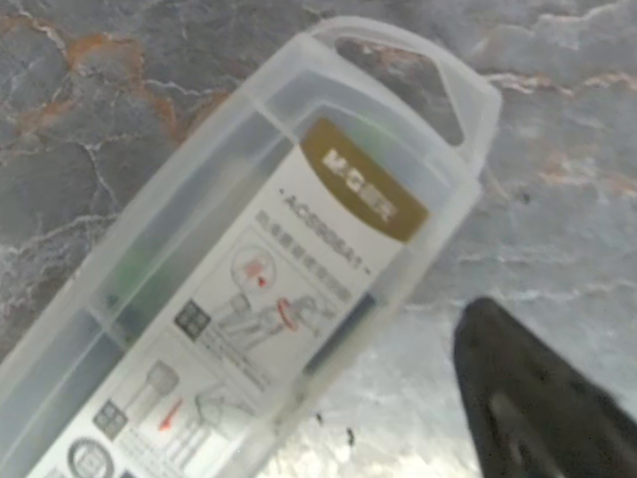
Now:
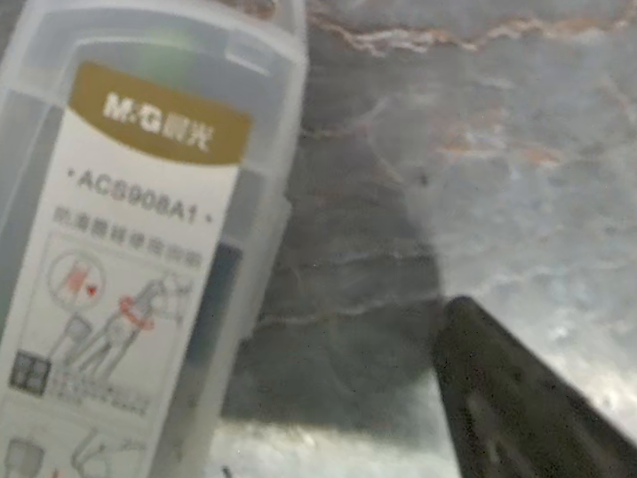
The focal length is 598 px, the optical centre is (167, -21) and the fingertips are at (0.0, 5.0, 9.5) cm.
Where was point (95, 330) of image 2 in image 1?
[252, 311]
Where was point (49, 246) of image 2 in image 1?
[243, 235]
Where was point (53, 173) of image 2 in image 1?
[268, 187]
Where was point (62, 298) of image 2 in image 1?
[238, 277]
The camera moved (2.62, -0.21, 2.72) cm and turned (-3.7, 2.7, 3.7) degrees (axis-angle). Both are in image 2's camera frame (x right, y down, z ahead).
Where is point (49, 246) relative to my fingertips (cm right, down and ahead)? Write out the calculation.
Same point in image 1: (243, 235)
Lens distortion: small
With the camera's turn undone = (243, 235) rotated by (3.7, -2.7, -3.7) degrees = (228, 185)
Shift in x = 228 - 49 = 179 px
Pixels from centre = 228 - 167 = 61 px
Depth = (focal length * move right - pixels from centre * move ahead) / shift = (598 * 2.62 - 61 * 2.72) / 179 = (1566.76 - 165.92) / 179 = 1400.84 / 179 = 7.8 cm
Right of the camera: about -1.6 cm
Down from the camera: about 3.3 cm
From the fingertips = (right, down, depth) - fingertips = (-1.6, 3.3, 7.8) - (0.0, 5.0, 9.5) = (-1.6, -1.7, -1.7) cm
If I closed now, would that point be between the fingertips? no
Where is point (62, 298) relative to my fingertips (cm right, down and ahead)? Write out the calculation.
Same point in image 1: (238, 277)
Lens distortion: small
With the camera's turn undone = (238, 277) rotated by (3.7, -2.7, -3.7) degrees = (225, 225)
Shift in x = 225 - 62 = 163 px
Pixels from centre = 225 - 167 = 58 px
Depth = (focal length * move right - pixels from centre * move ahead) / shift = (598 * 2.62 - 58 * 2.72) / 163 = (1566.76 - 157.76) / 163 = 1409 / 163 = 8.6 cm
Right of the camera: about -1.5 cm
Down from the camera: about 4.3 cm
From the fingertips = (right, down, depth) - fingertips = (-1.5, 4.3, 8.6) - (0.0, 5.0, 9.5) = (-1.5, -0.7, -0.9) cm
If I closed now, would that point be between the fingertips? maybe
